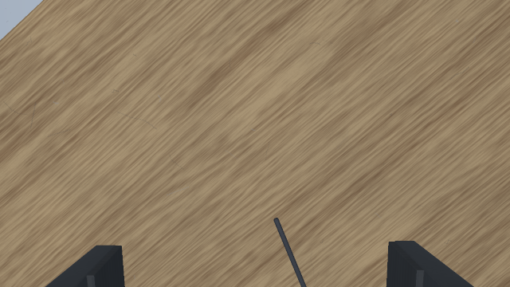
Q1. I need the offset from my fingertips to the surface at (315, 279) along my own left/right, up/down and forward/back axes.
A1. That's 37 millimetres to the right, 47 millimetres down and 67 millimetres forward.

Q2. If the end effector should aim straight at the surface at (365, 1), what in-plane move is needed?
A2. Move 61 millimetres to the right and 115 millimetres up to align with the surface at (365, 1).

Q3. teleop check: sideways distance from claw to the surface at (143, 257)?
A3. 66 millimetres to the left, roughly.

